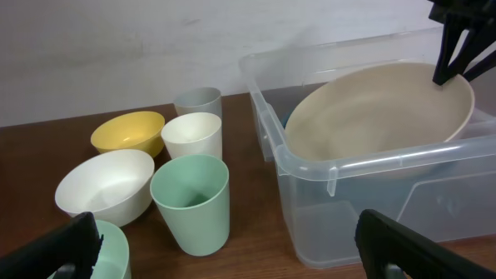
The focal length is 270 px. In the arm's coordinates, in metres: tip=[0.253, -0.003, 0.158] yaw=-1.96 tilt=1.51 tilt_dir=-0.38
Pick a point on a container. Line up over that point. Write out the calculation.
Container: at (426, 183)
Spot straight below the gripper: below the picture
Gap right in the picture ~ 0.132 m
Gap up in the picture ~ 0.080 m
Picture right, in the arm's axes = (cos(yaw), sin(yaw)) = (cos(-1.96), sin(-1.96)) = (-0.379, -0.925)
Picture up, in the arm's axes = (-sin(yaw), cos(yaw)) = (0.925, -0.379)
Move = gap right * picture right + gap up * picture up = 0.132 * (-0.379, -0.925) + 0.080 * (0.925, -0.379) = (0.024, -0.152) m
Target = tip + move = (0.253, -0.003) + (0.024, -0.152) = (0.277, -0.155) m
Length of the move = sqrt(0.024**2 + (-0.152)**2) = 0.154 m
Lined up before the move (within 0.02 m)? 0.154 >= 0.02, so no
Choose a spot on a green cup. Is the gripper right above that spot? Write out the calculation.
Green cup: at (190, 184)
Spot straight below the gripper: below the picture
Gap right in the picture ~ -0.058 m
Gap up in the picture ~ 0.161 m
Picture right, in the arm's axes = (cos(yaw), sin(yaw)) = (cos(-1.96), sin(-1.96)) = (-0.379, -0.925)
Picture up, in the arm's axes = (-sin(yaw), cos(yaw)) = (0.925, -0.379)
Move = gap right * picture right + gap up * picture up = -0.058 * (-0.379, -0.925) + 0.161 * (0.925, -0.379) = (0.171, -0.007) m
Target = tip + move = (0.253, -0.003) + (0.171, -0.007) = (0.424, -0.010) m
Length of the move = sqrt(0.171**2 + (-0.007)**2) = 0.171 m
Lined up (within 0.02 m)? 0.171 >= 0.02, so no
